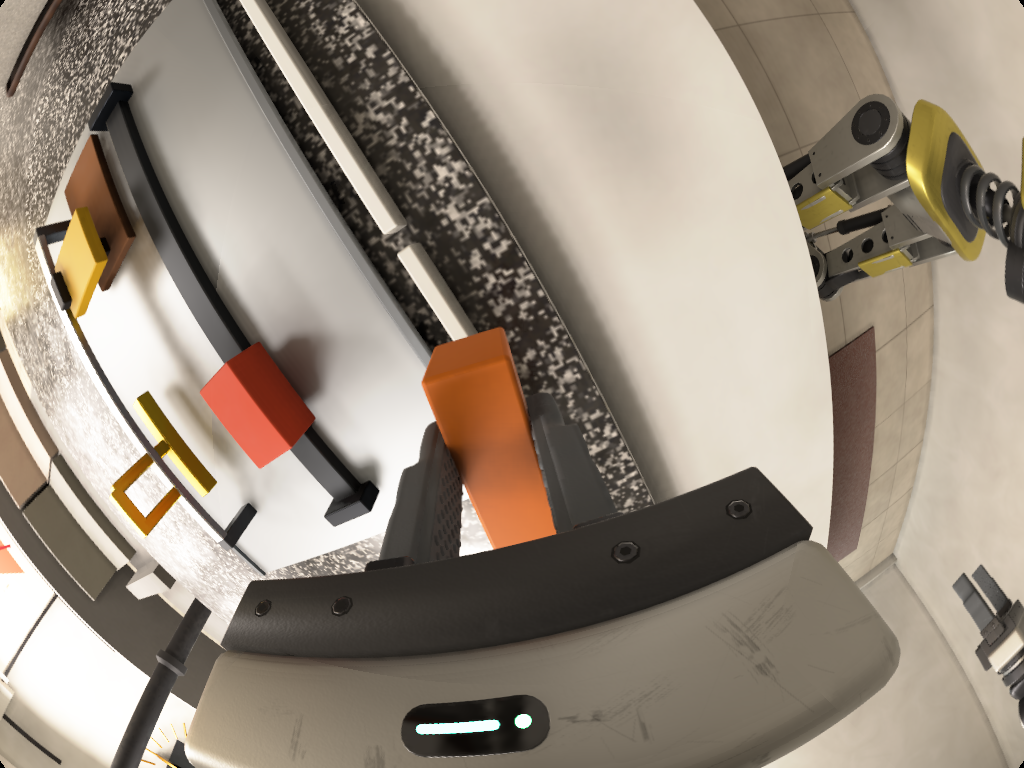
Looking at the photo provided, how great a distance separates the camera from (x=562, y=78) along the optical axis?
22.8 centimetres

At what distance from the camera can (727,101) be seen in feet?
0.74

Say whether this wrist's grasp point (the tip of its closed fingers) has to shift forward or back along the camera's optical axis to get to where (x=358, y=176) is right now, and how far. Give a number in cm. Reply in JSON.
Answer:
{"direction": "forward", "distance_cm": 5.9}

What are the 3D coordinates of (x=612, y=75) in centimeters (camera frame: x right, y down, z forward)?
(7.9, -24.2, 22.5)

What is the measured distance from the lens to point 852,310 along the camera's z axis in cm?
115.3

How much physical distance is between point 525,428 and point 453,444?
0.082 feet

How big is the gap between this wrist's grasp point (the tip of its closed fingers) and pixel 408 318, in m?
0.15

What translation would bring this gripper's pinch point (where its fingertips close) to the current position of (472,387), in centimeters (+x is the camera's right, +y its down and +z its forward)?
(-0.5, -1.7, -3.0)

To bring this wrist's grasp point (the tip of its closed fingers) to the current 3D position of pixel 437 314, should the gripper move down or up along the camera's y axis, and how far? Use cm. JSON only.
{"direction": "up", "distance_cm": 6.4}

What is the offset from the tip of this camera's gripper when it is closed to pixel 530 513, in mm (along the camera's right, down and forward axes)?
(14, 32, -9)

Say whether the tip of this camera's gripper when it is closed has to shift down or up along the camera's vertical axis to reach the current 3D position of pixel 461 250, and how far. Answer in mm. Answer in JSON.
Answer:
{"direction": "up", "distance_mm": 111}

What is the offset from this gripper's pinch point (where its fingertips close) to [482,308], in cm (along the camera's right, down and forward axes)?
(-1.4, -7.3, 12.3)

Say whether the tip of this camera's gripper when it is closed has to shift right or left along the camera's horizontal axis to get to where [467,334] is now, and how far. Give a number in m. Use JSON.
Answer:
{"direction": "left", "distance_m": 0.023}

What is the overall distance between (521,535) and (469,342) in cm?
8.0

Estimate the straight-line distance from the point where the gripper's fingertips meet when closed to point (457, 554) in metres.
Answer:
0.06

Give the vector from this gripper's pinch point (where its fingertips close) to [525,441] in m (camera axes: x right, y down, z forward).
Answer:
(0.012, 0.002, -0.021)

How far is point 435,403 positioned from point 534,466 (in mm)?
42

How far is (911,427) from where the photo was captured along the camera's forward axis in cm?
141.4

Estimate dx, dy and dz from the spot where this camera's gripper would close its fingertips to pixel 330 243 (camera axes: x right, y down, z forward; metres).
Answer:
(-0.123, -0.119, 0.090)

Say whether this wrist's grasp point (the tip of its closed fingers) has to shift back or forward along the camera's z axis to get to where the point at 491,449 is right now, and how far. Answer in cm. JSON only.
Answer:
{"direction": "back", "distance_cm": 2.1}
